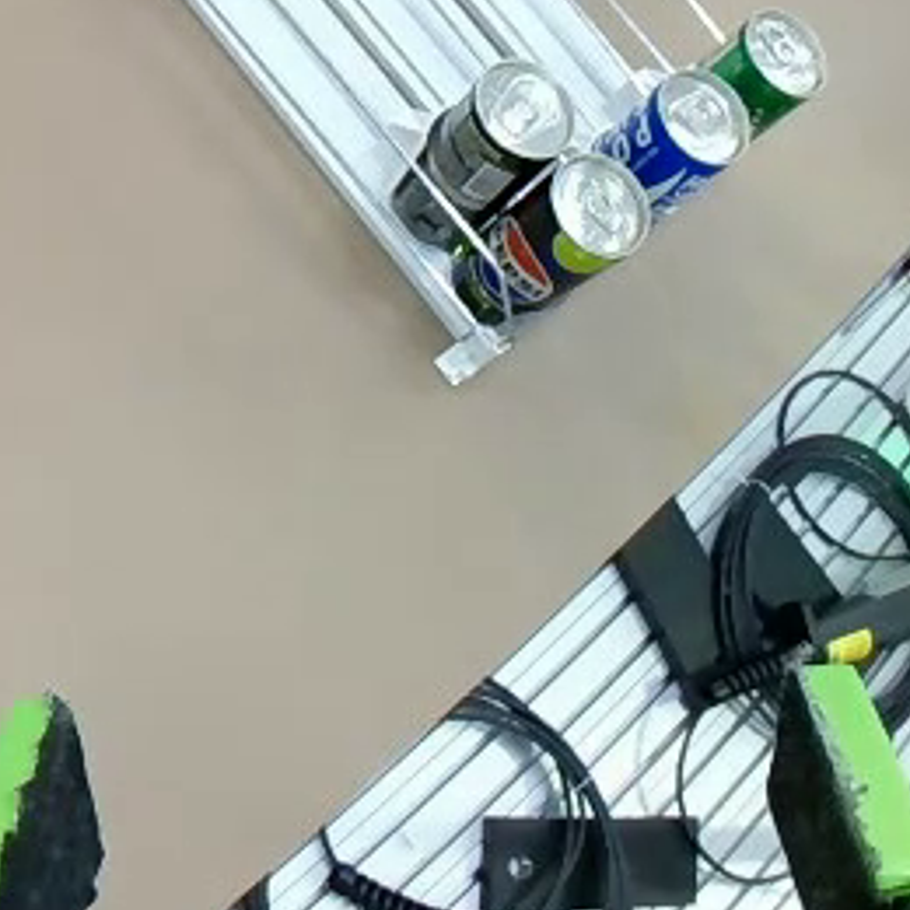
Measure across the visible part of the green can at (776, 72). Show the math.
Real span ≈ 4.8 cm
Edge pixels: (745, 24), (797, 103)
Span in pixels = sqrt((797 - 745)^2 + (103 - 24)^2) = 95 px
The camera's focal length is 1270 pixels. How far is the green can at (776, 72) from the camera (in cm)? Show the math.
Depth = focal length * real span / span in pixels = 1270 * 4.8 / 95 = 64.2 cm
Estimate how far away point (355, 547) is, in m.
0.614
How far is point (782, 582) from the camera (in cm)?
85.2
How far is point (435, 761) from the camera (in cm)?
73.9
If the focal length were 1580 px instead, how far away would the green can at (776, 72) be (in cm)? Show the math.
Depth = focal length * real span / span in pixels = 1580 * 4.8 / 95 = 79.8 cm
